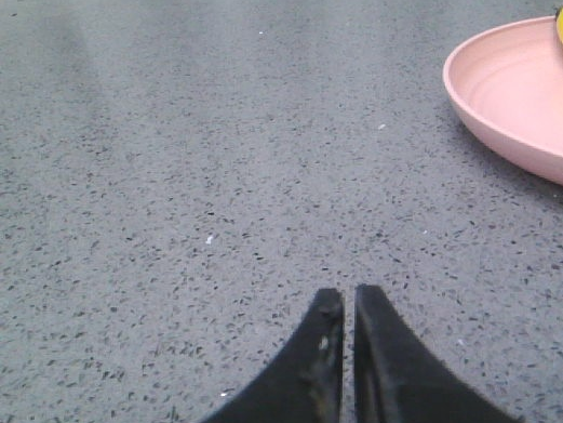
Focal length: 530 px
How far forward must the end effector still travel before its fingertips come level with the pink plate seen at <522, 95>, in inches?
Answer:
8.2 inches
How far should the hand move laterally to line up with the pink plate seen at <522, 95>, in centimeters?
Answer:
10.4 centimeters right
